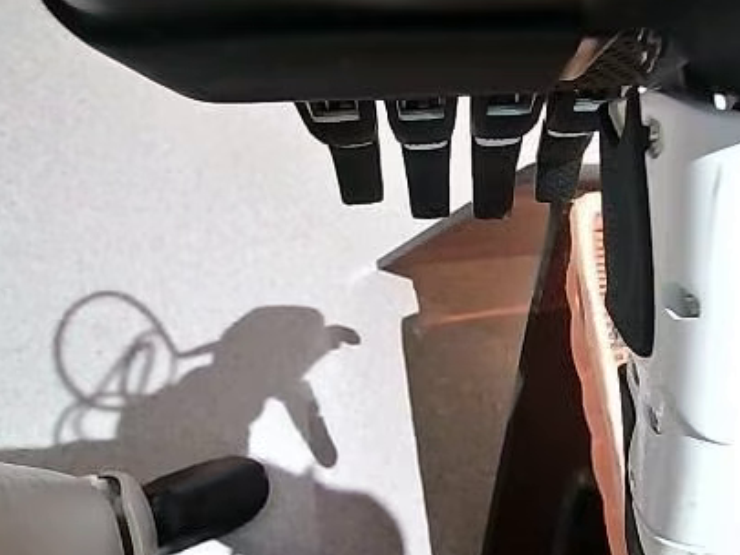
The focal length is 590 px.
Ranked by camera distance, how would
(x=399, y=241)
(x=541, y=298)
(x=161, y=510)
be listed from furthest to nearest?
(x=399, y=241) → (x=161, y=510) → (x=541, y=298)

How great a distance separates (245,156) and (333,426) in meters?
0.299

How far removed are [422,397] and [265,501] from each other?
175 millimetres

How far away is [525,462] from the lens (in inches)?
15.40

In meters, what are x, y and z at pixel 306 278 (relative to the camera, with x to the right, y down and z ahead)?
(-0.064, 0.001, 0.628)

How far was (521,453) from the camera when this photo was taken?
39.1 cm

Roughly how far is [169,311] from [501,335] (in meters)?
0.340

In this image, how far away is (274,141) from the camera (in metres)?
0.671

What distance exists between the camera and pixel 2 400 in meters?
0.534

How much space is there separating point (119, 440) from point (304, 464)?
0.155m

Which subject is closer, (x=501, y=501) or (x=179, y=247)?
(x=501, y=501)

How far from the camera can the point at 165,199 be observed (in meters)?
0.618

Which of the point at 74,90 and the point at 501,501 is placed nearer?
the point at 501,501

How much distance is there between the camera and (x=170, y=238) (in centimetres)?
60.7

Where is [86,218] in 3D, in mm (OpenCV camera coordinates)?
(-258, -56, 592)

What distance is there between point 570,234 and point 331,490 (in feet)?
1.222

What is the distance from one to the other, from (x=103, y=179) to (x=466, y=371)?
407 mm

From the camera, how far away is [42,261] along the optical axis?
57.0 cm

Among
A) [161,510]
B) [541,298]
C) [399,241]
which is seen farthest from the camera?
[399,241]

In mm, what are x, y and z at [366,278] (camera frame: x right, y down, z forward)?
(-3, 1, 644)

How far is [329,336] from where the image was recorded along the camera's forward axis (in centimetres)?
61.3

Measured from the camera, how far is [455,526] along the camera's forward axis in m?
0.575
